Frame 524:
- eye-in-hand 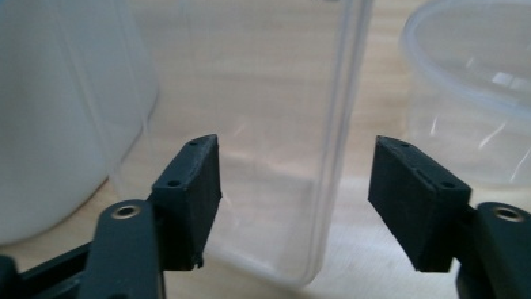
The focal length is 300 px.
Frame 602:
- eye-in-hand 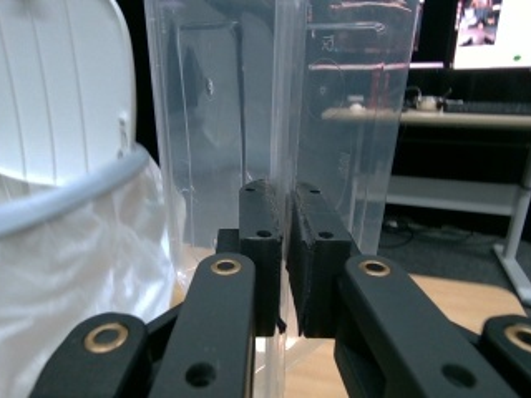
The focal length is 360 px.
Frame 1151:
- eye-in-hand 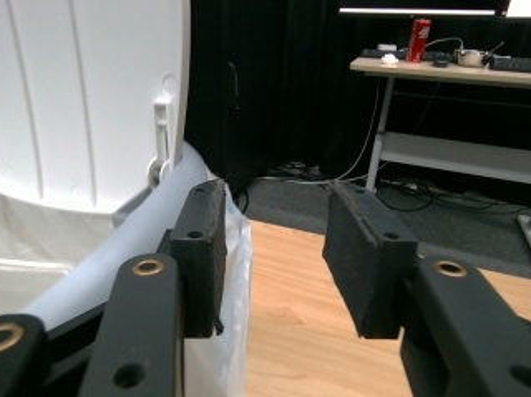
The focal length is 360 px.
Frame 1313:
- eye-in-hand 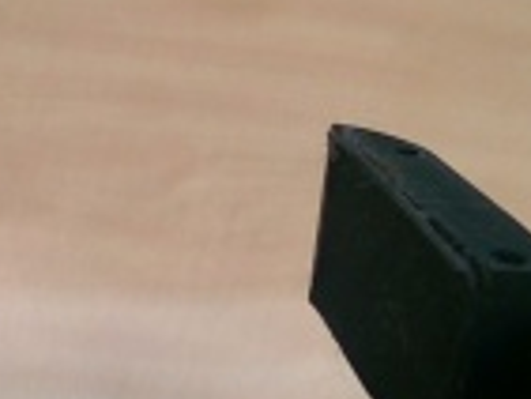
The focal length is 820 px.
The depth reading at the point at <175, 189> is 20.7 centimeters.
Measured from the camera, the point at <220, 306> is 18.8 centimeters away.
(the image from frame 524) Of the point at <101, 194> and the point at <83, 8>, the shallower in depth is the point at <83, 8>.
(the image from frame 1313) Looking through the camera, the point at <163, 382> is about 17.3 centimeters away.
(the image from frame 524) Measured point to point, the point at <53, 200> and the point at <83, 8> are 11.2 centimeters apart.
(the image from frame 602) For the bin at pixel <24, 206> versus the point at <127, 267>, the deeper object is the point at <127, 267>.
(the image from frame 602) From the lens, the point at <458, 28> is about 152.7 centimeters away.
